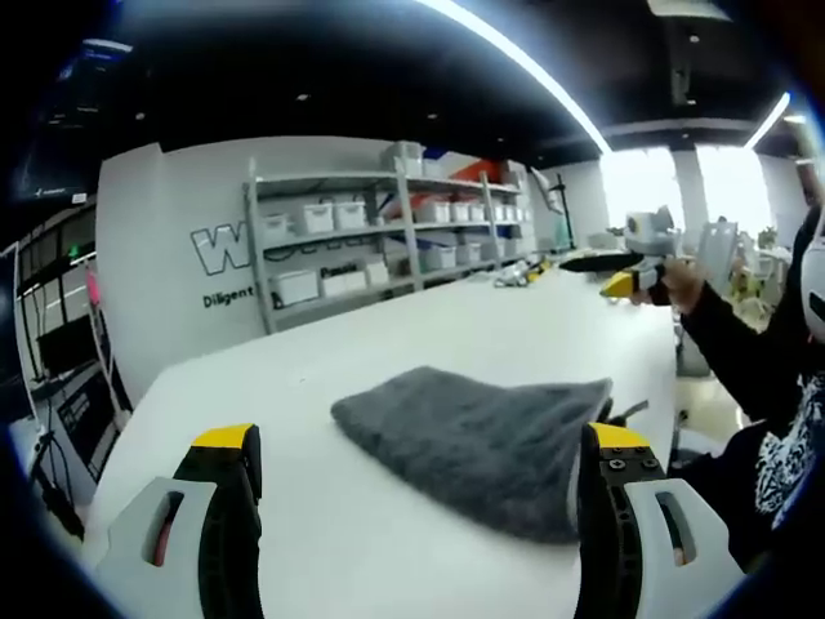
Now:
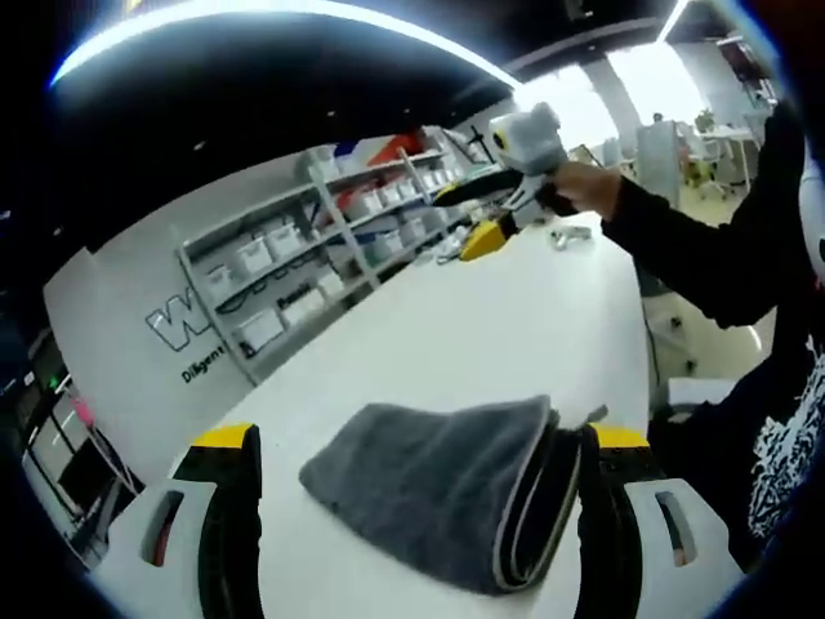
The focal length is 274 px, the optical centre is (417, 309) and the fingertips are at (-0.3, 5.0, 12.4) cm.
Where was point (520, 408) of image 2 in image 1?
[582, 388]
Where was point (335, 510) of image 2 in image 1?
[373, 444]
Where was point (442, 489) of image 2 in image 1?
[502, 437]
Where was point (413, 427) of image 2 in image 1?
[469, 390]
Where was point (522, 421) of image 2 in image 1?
[585, 396]
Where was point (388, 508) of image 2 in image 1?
[439, 449]
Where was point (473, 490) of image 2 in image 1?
[539, 437]
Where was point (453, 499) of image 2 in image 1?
[515, 444]
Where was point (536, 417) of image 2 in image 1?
[599, 395]
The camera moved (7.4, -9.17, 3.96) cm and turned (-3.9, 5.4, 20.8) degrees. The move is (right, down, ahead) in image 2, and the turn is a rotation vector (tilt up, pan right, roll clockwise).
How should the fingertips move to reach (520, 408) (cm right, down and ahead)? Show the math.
Same point in image 1: (582, 388)
Lens distortion: too large to triangulate
Depth by eye ≈ 23.9 cm
Right of the camera ≈ 10.0 cm
Down from the camera ≈ 9.7 cm
From the fingertips = (right, down, depth) - fingertips = (10.0, 9.7, 23.9) - (-0.3, 5.0, 12.4) = (10.3, 4.7, 11.5) cm
Between the fingers? no
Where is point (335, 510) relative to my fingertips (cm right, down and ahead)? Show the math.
Same point in image 1: (373, 444)
Lens distortion: too large to triangulate
Depth by eye ≈ 24.3 cm
Right of the camera ≈ -9.5 cm
Down from the camera ≈ 23.3 cm
From the fingertips = (right, down, depth) - fingertips = (-9.5, 23.3, 24.3) - (-0.3, 5.0, 12.4) = (-9.2, 18.3, 11.9) cm
Between the fingers? no
